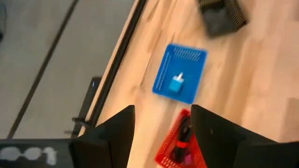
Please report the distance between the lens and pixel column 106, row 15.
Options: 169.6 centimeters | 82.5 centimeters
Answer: 169.6 centimeters
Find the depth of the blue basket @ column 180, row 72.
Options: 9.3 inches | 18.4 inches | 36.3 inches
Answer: 18.4 inches
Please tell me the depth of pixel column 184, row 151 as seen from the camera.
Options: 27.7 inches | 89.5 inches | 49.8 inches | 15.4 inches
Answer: 15.4 inches
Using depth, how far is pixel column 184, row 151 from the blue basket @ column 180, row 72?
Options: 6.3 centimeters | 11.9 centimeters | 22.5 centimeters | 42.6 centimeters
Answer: 22.5 centimeters
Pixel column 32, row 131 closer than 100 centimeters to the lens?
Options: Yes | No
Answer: No
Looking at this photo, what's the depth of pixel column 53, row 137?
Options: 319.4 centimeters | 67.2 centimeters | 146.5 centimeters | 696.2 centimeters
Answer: 146.5 centimeters
